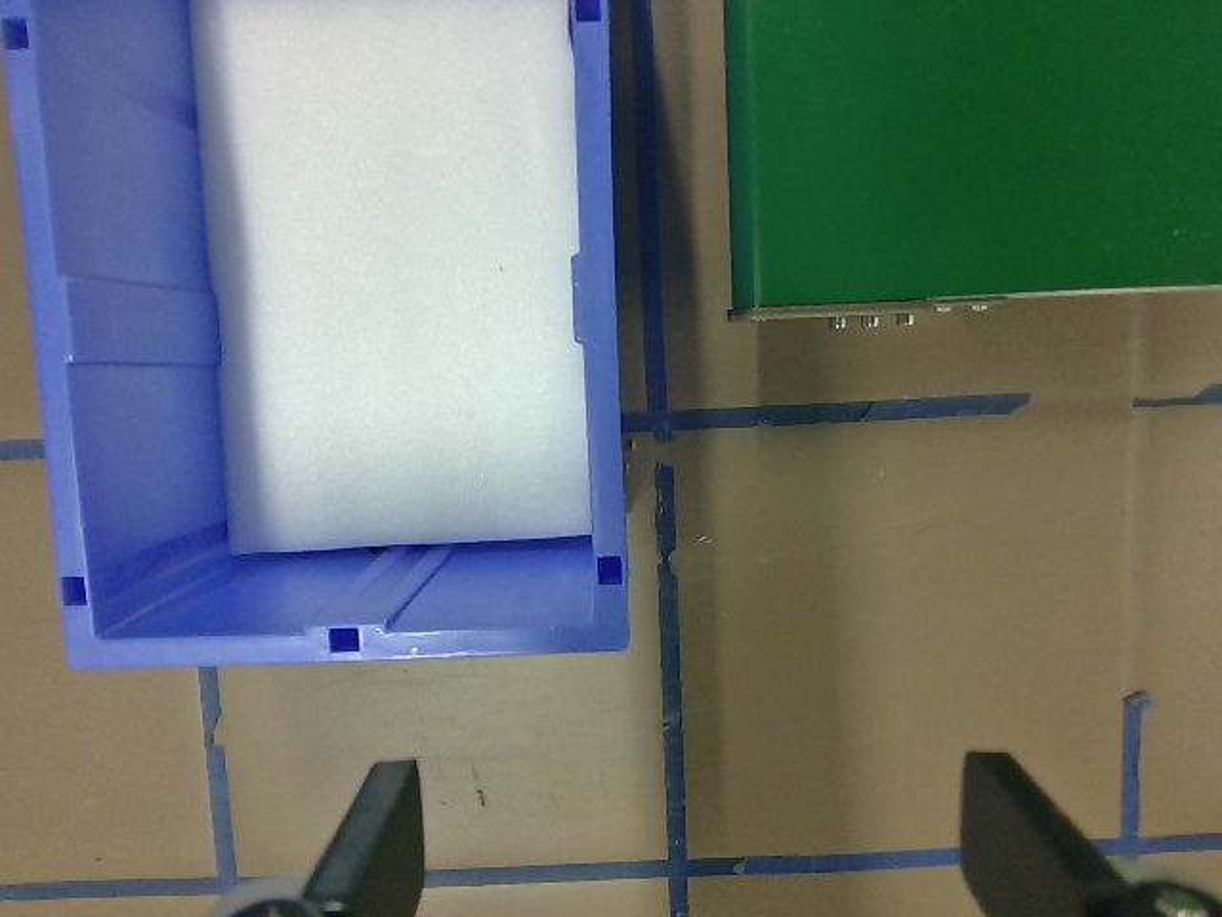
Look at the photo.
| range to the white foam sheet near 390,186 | 40 centimetres |
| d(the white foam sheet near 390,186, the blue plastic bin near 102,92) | 11 centimetres |
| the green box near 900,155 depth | 35 centimetres |
